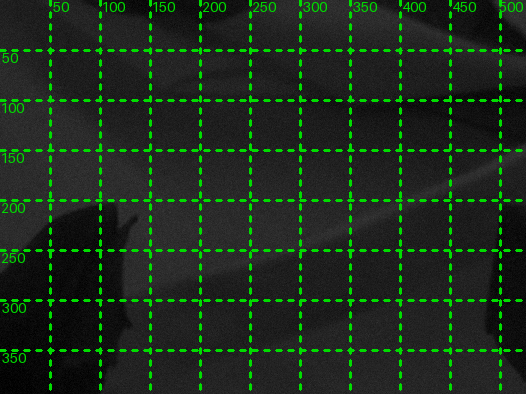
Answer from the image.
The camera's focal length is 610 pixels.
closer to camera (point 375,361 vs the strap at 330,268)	the strap at 330,268
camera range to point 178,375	15.2 cm
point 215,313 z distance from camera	13.0 cm
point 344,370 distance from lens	15.5 cm
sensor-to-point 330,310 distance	13.7 cm
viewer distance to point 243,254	17.2 cm
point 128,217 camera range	17.7 cm
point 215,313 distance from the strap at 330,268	2.6 cm
